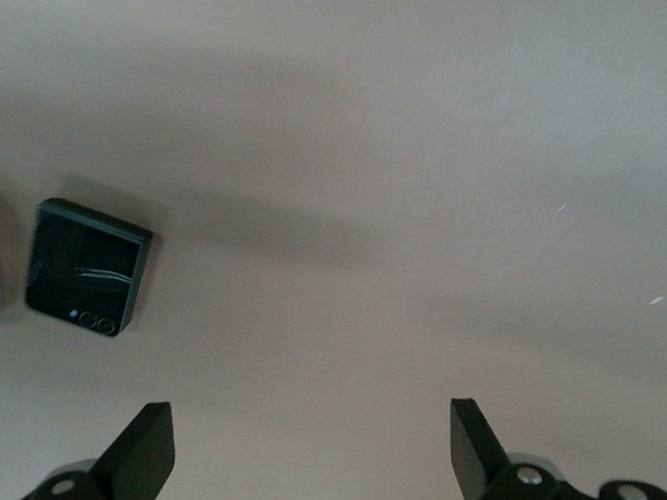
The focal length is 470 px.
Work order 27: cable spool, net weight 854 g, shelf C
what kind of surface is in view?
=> It's a plain, smooth, pale greyish surface.
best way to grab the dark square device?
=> Gently by its side edges, avoiding the glass
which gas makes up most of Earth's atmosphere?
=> Nitrogen
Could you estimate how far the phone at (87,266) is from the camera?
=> Approximately 32 cm.
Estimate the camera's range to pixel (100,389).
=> Approximately 37 cm.
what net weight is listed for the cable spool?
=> 854 g
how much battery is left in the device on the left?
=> Can't tell from the photo
